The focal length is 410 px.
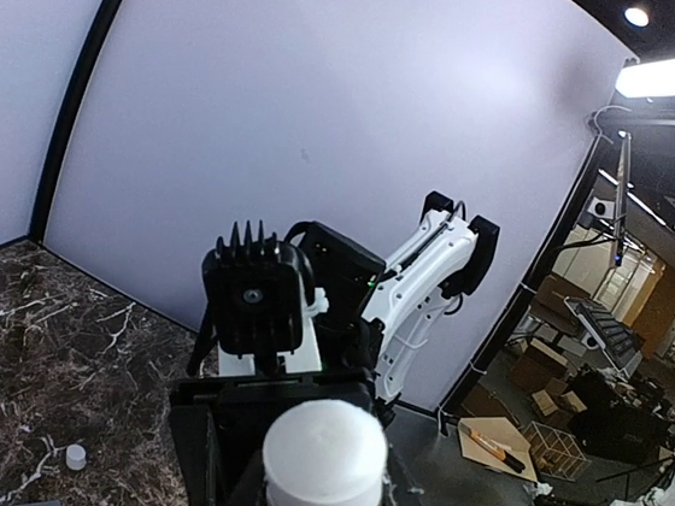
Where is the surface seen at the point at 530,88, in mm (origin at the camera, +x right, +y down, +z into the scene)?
(372, -309, 688)

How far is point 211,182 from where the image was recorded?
0.756 m

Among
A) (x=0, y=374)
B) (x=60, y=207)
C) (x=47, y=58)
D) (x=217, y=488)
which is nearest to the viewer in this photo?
(x=217, y=488)

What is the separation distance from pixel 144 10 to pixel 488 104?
697mm

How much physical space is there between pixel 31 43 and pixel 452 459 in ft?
3.665

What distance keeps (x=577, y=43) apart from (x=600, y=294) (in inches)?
190.40

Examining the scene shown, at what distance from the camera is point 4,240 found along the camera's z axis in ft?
2.206

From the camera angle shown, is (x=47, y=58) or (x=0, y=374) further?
(x=47, y=58)

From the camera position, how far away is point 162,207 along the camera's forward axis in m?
0.772

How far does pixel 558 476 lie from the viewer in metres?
2.376

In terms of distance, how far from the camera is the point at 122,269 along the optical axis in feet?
2.658

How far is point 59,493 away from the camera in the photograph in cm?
33.1

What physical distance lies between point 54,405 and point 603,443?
3.834 metres

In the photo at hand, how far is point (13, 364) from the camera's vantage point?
1.451 feet

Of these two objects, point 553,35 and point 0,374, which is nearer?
point 0,374

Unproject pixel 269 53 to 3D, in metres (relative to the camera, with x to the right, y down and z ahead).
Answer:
(-0.121, -0.363, 0.688)

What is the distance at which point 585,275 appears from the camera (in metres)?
4.481

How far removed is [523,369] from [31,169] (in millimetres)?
3781

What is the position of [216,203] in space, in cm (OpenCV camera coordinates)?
(-23.2, -9.6, 76.7)

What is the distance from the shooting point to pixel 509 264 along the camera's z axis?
784mm

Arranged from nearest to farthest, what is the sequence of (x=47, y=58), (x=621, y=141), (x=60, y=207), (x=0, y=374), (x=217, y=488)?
(x=217, y=488), (x=0, y=374), (x=47, y=58), (x=621, y=141), (x=60, y=207)

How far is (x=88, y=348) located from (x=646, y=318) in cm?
567.9
